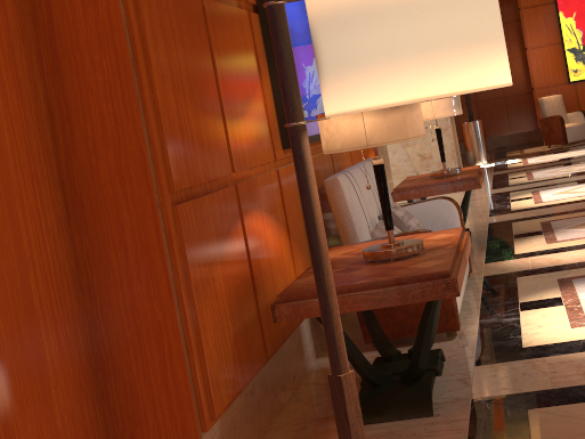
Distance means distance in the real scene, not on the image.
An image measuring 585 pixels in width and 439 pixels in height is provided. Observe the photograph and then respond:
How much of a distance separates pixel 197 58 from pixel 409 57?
2.66m

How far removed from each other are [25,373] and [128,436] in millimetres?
599

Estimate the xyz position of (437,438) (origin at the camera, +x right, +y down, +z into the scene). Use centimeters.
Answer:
(54, 81, 380)

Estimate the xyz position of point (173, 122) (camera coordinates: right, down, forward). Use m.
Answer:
(-0.42, -0.35, 3.60)

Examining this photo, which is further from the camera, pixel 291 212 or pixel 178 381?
pixel 291 212

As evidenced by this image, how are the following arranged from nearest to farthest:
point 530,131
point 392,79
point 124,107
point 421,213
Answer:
point 392,79, point 124,107, point 421,213, point 530,131

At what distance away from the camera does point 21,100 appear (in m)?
3.31

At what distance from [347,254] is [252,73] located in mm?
982

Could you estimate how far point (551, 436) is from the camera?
11.8 feet

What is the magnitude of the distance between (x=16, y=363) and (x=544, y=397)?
2.09 meters

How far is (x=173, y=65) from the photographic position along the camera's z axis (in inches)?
146

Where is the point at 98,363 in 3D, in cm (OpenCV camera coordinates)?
(-67, 49, 356)

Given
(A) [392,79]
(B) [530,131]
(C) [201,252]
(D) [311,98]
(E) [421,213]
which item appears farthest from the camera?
(B) [530,131]

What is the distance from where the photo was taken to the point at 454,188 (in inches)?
311

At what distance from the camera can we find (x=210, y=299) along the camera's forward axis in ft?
12.2

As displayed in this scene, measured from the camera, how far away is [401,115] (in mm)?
4129

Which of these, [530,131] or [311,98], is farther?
[530,131]

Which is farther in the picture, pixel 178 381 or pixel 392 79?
pixel 178 381

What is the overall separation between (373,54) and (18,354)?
6.49 feet

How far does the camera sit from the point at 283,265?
486cm

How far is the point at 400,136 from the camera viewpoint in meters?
4.13

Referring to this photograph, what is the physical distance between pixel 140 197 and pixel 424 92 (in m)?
2.14

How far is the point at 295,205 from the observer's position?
5323mm
